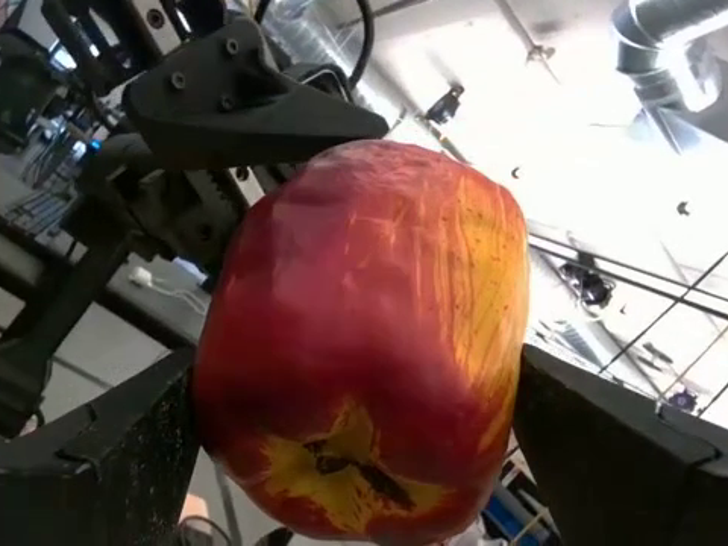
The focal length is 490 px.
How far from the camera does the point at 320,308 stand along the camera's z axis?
8.2 centimetres

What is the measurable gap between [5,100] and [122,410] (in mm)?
4391

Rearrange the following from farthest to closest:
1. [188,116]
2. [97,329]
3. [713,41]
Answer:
[97,329]
[713,41]
[188,116]

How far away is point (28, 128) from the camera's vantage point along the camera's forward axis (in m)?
3.454

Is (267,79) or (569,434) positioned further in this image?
(267,79)

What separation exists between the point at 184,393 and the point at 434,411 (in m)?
0.043

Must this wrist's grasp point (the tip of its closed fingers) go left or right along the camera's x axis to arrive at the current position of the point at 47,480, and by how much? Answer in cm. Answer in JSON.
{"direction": "left", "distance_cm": 3.2}

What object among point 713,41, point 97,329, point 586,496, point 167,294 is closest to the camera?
point 586,496

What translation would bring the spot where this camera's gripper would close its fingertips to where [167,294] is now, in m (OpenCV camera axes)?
(-0.510, 0.038, 1.124)

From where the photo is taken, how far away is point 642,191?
3.604 metres

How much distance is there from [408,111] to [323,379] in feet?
14.948

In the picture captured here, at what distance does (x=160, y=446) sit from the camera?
74mm

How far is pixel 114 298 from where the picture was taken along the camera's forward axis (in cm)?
100.2

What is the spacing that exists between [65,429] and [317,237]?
0.050 metres

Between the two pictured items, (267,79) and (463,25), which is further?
(463,25)

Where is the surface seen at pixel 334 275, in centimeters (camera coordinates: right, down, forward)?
(-0.5, 0.0, 8.5)

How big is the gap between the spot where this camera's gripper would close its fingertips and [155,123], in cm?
10.1

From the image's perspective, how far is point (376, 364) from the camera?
0.264 feet

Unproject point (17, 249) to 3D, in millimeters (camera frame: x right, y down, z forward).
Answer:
(-739, -50, 977)

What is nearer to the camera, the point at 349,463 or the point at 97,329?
the point at 349,463

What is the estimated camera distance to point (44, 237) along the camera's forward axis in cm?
104.9

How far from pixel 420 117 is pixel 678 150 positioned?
7.260 feet

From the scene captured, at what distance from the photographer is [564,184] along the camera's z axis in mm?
4088

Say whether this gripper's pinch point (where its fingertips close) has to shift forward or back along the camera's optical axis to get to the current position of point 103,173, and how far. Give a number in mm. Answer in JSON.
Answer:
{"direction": "forward", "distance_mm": 144}

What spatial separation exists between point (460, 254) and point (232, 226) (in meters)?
0.132

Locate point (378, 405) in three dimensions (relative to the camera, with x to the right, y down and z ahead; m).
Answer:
(0.002, 0.022, 0.081)

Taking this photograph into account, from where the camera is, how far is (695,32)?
1.974 meters
